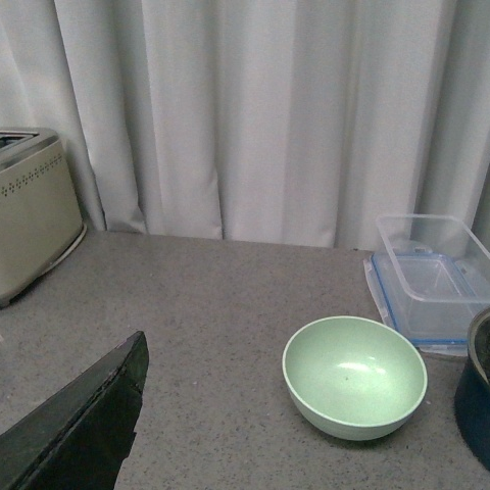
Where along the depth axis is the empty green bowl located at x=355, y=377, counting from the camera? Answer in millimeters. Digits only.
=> 432
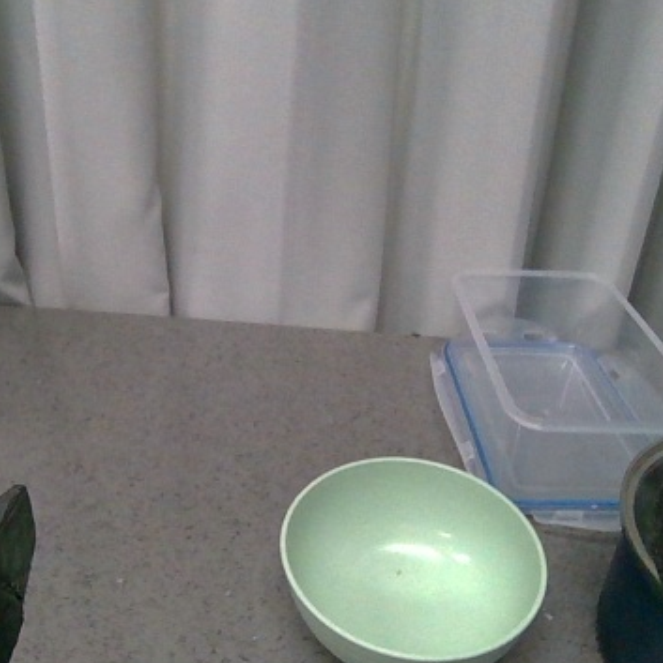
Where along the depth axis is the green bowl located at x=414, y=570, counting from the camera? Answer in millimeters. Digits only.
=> 433
